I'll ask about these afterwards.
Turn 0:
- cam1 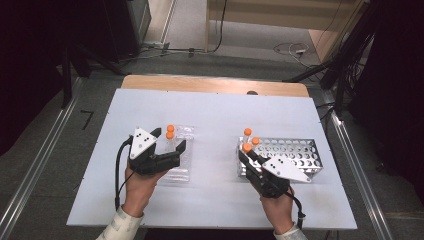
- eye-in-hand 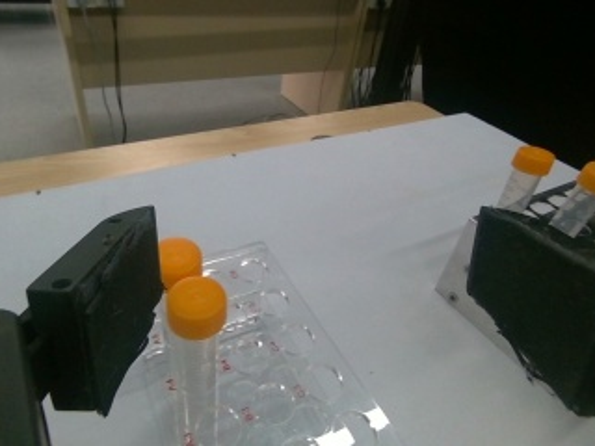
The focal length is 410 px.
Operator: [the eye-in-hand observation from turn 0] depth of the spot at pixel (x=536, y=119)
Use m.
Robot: About 1.15 meters from the camera.
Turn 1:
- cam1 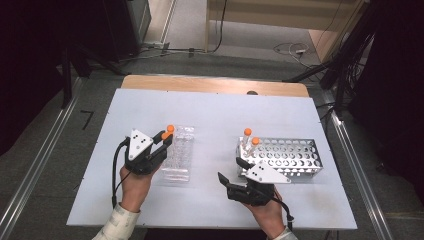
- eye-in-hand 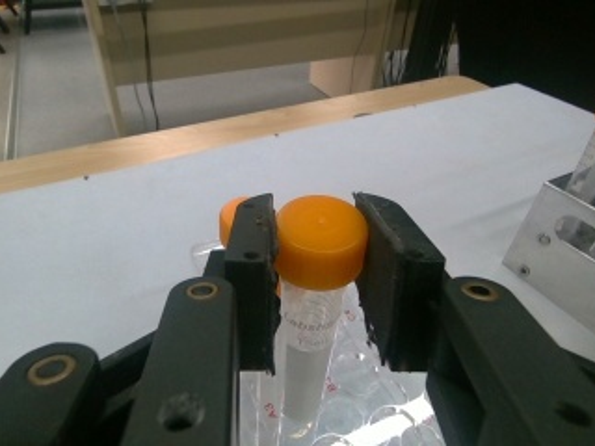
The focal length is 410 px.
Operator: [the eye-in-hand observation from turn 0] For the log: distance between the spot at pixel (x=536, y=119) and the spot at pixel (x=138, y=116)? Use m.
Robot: It comes to 1.69 meters.
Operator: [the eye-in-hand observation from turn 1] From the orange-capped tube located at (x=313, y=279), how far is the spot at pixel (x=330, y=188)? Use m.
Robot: Looks like 0.28 meters.
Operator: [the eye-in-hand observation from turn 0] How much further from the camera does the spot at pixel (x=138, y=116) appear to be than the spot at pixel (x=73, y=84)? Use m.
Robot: Something like 0.60 meters.
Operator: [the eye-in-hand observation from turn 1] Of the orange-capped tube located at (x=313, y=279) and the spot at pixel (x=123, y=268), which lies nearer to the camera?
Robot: The orange-capped tube located at (x=313, y=279) is nearer.
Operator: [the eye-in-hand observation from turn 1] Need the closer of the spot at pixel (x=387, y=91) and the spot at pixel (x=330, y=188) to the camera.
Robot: The spot at pixel (x=330, y=188) is closest.
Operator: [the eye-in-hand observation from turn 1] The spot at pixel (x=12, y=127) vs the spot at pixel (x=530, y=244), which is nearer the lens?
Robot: The spot at pixel (x=530, y=244) is the nearer one.
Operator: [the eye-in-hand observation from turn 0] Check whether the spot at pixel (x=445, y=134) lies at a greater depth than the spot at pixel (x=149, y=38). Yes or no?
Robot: No.
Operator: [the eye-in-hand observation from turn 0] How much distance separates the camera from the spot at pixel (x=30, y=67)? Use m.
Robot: I'd say 2.37 meters.
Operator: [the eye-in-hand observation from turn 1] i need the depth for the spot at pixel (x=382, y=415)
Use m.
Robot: It's roughly 0.21 meters from the lens.
